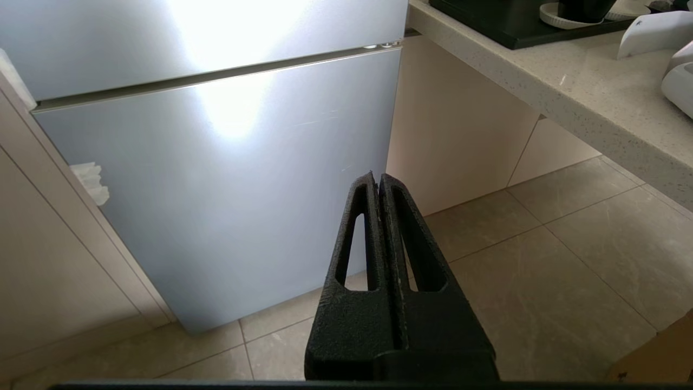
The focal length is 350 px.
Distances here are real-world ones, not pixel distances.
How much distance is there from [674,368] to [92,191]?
3.895 ft

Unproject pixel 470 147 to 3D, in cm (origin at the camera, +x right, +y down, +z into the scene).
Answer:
(37.6, -13.7, 109.5)

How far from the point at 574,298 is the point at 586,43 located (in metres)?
0.88

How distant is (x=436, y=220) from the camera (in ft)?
4.39

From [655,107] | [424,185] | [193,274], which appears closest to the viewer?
[655,107]

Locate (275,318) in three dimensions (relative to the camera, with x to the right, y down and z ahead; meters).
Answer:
(-0.224, 0.387, 1.081)

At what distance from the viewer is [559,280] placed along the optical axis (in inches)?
46.39

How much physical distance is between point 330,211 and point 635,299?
3.421 feet

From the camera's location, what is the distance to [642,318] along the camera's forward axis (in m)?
1.10

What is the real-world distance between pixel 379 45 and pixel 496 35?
0.683ft

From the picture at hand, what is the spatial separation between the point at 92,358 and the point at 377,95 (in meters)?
1.07

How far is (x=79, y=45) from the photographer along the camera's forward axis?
1.552 ft

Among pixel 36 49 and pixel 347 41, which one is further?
pixel 347 41

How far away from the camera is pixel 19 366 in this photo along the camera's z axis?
3.080 feet

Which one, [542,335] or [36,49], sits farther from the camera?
[542,335]

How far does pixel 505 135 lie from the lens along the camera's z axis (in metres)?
1.12

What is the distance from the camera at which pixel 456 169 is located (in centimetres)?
113.7

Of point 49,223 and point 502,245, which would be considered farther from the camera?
point 502,245

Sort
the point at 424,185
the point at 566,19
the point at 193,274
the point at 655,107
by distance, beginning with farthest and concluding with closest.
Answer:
the point at 424,185
the point at 193,274
the point at 566,19
the point at 655,107

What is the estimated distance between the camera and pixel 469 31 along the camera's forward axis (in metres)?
0.60

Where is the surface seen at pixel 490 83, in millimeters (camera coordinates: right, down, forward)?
(379, -289, 947)

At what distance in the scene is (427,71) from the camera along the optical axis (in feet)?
2.72

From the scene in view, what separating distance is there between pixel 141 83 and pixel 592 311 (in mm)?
1334
